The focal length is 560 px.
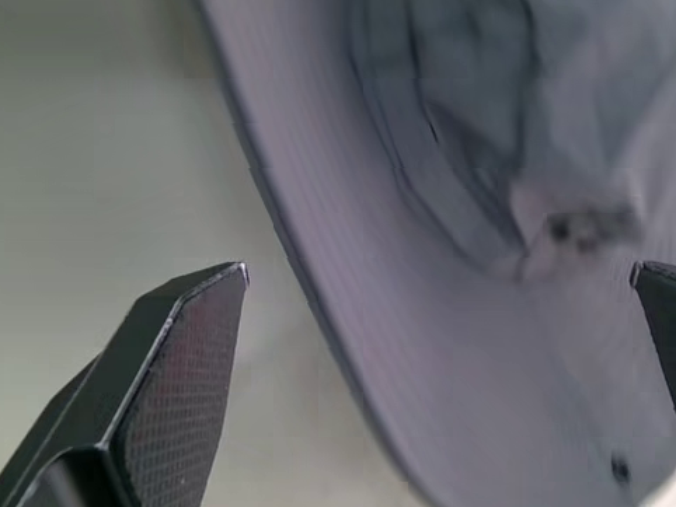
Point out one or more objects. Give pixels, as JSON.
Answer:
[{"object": "cap", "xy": [504, 178]}]

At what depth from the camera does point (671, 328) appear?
89mm

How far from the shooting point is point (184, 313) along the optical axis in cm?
7.4

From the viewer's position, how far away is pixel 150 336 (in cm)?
6.9

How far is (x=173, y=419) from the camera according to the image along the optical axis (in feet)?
0.228

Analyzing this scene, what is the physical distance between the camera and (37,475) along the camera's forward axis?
5.5 centimetres

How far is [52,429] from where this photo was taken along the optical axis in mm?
59

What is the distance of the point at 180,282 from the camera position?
83mm

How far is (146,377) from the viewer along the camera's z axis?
2.51 inches
